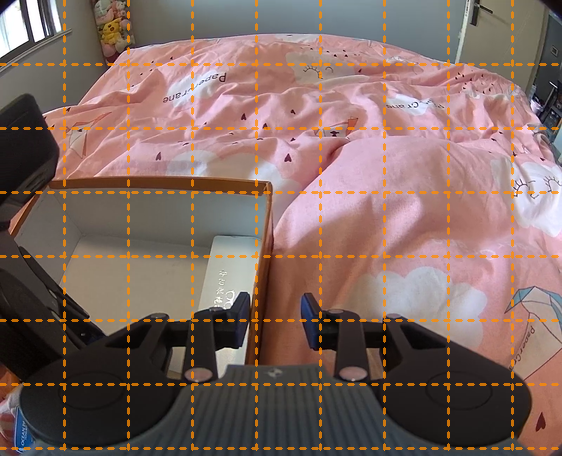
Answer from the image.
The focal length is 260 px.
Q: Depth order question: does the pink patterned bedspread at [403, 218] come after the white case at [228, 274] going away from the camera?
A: no
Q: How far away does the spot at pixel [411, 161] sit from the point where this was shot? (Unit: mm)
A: 268
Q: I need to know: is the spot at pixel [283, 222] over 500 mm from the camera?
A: no
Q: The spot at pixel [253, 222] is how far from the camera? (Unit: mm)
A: 267
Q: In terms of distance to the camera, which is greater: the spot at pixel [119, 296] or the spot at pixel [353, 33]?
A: spot at pixel [353, 33]
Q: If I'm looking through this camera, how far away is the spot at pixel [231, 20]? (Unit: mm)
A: 1320
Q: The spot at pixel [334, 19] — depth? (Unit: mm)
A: 1250
